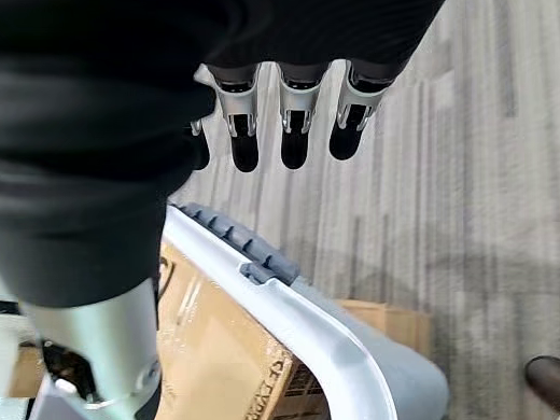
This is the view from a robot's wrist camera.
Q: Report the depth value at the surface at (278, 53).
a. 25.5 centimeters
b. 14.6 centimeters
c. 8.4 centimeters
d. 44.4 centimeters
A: c
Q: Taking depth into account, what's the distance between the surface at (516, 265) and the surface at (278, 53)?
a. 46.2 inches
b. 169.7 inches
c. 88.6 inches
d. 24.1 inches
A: d
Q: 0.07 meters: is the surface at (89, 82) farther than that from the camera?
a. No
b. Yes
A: a
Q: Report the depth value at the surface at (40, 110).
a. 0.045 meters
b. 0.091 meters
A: a
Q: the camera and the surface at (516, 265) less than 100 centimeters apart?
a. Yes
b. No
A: a
